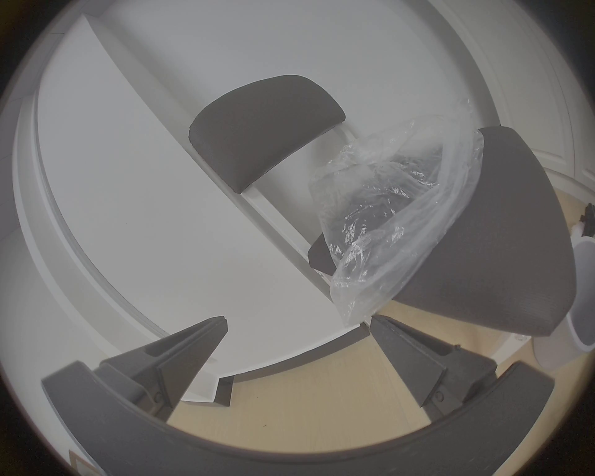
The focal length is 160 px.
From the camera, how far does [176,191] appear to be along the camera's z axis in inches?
10.63

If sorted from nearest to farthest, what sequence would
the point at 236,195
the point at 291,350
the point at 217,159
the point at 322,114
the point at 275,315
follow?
1. the point at 217,159
2. the point at 236,195
3. the point at 322,114
4. the point at 275,315
5. the point at 291,350

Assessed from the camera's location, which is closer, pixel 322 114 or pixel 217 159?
pixel 217 159

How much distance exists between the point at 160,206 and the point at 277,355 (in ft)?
1.97

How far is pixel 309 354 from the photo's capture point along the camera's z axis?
0.51m

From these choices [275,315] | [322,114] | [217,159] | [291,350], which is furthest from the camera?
[291,350]

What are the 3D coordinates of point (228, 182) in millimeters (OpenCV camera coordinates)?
(-120, -97, 261)

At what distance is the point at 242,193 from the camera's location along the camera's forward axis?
287mm

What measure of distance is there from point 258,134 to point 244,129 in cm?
2.9

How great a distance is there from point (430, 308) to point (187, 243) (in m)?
0.42

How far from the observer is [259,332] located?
0.45 m

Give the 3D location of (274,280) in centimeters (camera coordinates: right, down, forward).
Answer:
(-5.3, 9.9, 36.6)

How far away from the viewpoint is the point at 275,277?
363mm

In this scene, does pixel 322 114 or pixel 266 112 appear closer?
pixel 266 112

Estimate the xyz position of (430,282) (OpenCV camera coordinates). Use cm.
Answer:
(11.5, 3.8, 11.0)

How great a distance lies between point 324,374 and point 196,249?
23.35 inches

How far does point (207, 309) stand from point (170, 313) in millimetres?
167

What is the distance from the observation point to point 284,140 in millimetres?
289

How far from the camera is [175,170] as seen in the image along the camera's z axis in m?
0.25

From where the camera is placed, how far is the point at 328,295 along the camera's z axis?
0.41 meters

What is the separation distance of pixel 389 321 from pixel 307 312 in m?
0.38

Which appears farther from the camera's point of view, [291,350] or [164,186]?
[291,350]

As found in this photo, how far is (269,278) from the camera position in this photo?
0.36 meters
